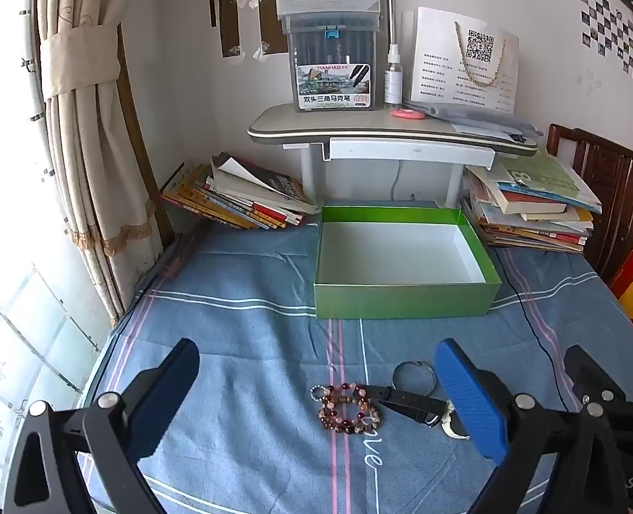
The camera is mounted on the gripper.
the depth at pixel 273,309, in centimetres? 43.5
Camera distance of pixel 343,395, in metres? 0.325
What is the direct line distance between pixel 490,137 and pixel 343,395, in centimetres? 41.9
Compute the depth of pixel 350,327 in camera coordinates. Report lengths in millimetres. 410
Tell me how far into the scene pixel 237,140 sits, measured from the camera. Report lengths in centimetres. 62.9
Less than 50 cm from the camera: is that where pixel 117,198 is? Yep
